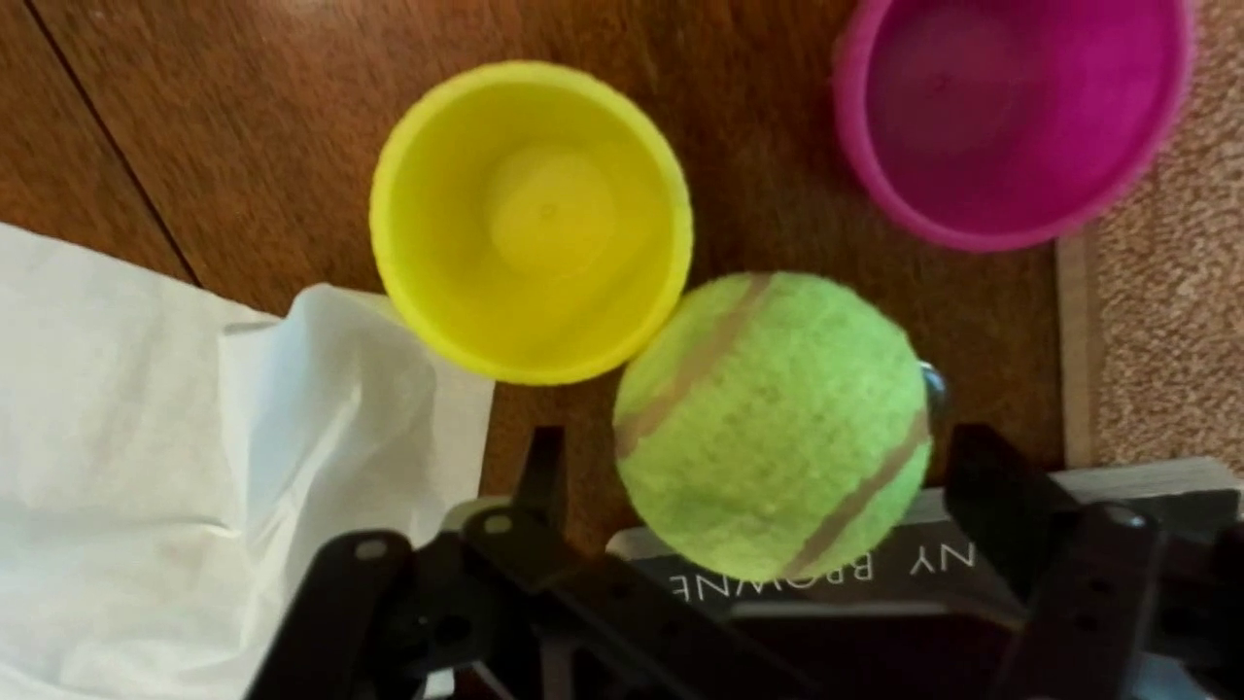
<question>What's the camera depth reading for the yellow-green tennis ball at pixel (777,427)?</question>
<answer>4.7 inches</answer>
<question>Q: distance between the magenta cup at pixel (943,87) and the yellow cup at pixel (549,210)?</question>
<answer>3.5 inches</answer>
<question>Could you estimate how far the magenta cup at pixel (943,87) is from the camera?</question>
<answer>6.0 inches</answer>
